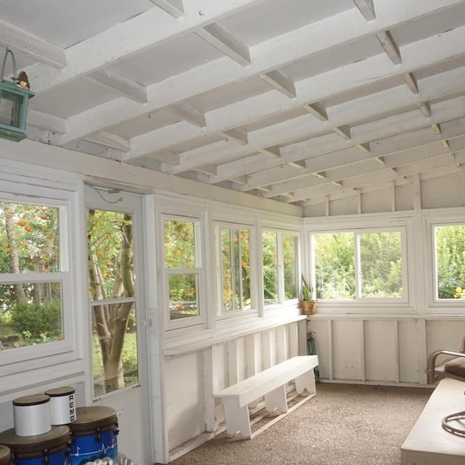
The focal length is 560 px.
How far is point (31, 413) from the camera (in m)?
2.965
